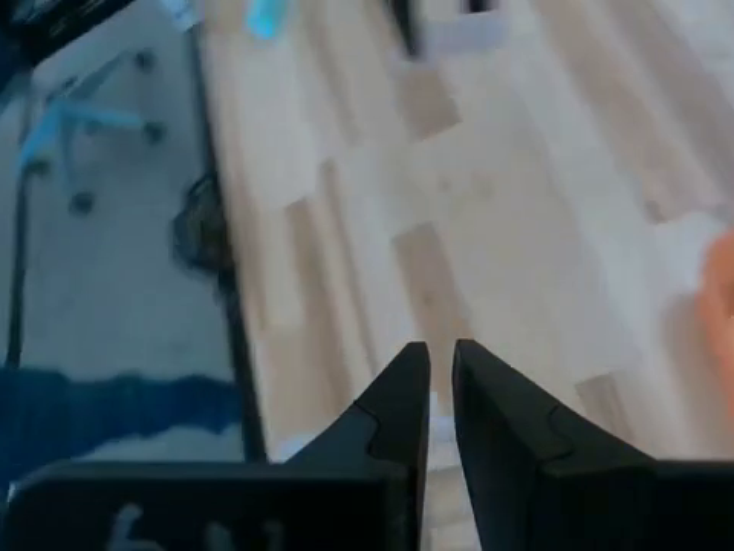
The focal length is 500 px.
**Question:** How far does the surface at (537, 204) lie from the point of view of this shot, in inches? Leave out the unit.
**Answer:** 14.2

**Question:** What's the distance from my viewpoint to the surface at (178, 299), in inches? Leave out the unit.
**Answer:** 64.7

**Question:** In this picture, how far from the camera is the surface at (402, 274), in inches? Leave out the unit.
**Answer:** 15.3

**Question:** Is it the case that the surface at (34, 274) is closer to the camera than the surface at (479, 176)? (Y/N)
**Answer:** N

**Question:** what depth is the surface at (653, 71) at
In inches, please. Leave out the unit.
**Answer:** 14.0

**Question:** So how far away from us is the surface at (448, 513) in this picture, in inches? Leave out the unit.
**Answer:** 12.5

